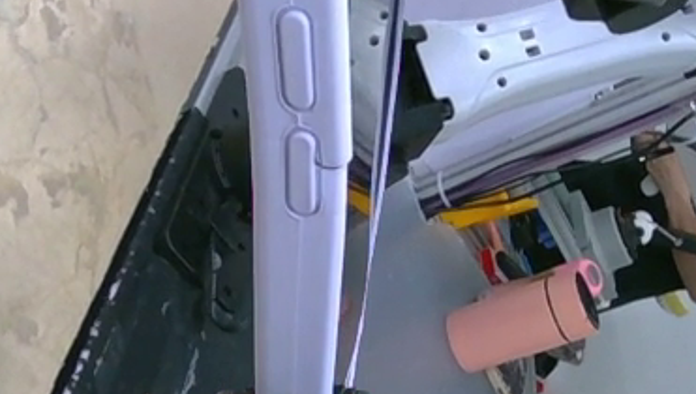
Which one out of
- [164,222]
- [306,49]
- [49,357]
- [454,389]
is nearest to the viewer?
[306,49]

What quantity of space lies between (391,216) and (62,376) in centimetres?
45.1

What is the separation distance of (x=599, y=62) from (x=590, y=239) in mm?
1046

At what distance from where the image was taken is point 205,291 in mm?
465

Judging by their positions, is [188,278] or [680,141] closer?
[188,278]

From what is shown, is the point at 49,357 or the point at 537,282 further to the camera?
the point at 537,282

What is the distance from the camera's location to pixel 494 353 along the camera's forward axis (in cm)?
77.5

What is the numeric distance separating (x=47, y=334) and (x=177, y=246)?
0.108m

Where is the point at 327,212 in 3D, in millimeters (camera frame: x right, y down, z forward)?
(-3, 2, 100)

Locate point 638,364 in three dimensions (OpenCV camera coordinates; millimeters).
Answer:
(1079, 626, 2954)

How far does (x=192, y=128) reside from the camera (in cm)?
52.7

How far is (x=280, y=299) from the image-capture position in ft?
0.354

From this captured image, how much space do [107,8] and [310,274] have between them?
0.442 m

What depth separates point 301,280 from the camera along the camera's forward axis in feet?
0.346

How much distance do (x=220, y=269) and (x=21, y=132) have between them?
0.461 feet

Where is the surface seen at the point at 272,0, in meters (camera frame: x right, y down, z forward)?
(-0.008, -0.021, 0.088)

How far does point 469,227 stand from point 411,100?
544 millimetres

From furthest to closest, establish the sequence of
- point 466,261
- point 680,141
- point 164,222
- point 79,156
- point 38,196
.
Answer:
point 466,261, point 680,141, point 164,222, point 79,156, point 38,196

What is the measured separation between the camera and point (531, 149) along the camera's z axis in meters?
0.807

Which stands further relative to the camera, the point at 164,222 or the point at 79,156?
the point at 164,222

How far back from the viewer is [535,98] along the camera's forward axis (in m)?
0.489

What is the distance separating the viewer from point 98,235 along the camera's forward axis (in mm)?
417

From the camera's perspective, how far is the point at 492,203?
88.0 centimetres
